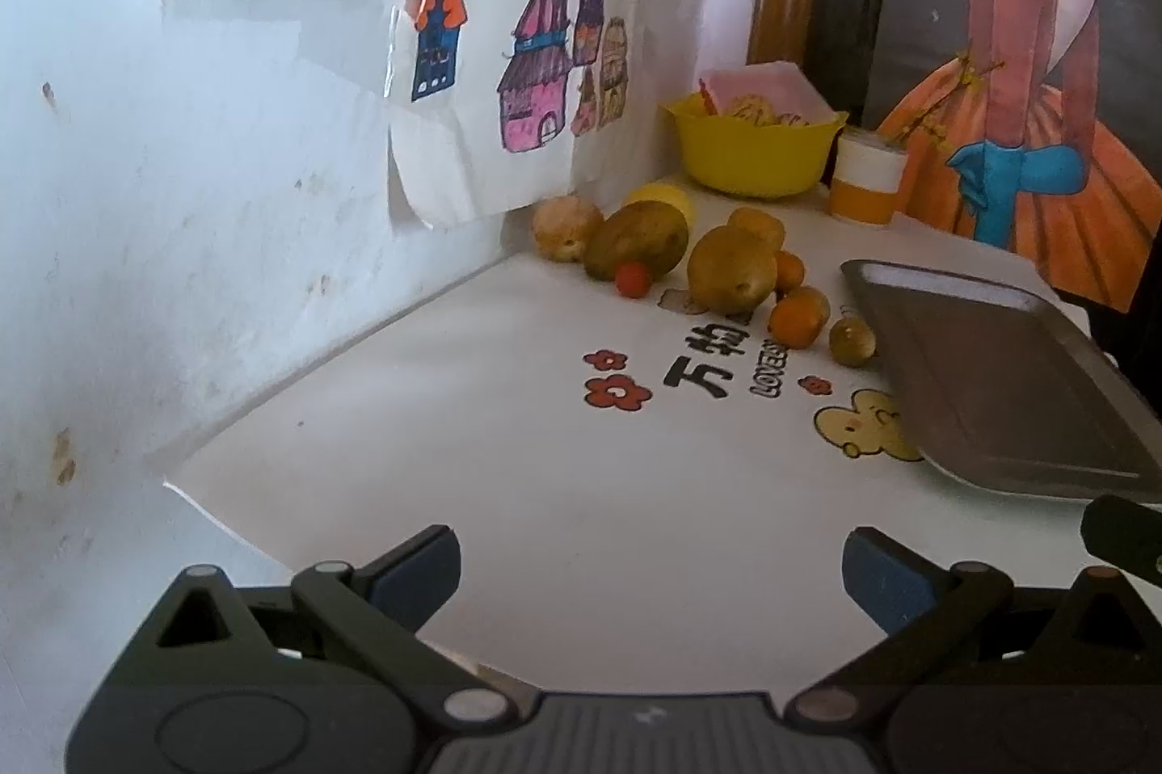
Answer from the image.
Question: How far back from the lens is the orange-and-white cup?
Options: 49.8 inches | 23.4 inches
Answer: 23.4 inches

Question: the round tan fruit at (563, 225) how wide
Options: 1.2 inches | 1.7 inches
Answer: 1.7 inches

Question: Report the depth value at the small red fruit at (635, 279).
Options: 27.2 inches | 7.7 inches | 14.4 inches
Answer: 14.4 inches

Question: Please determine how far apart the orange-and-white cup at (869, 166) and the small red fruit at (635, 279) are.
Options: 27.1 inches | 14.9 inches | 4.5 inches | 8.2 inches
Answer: 14.9 inches

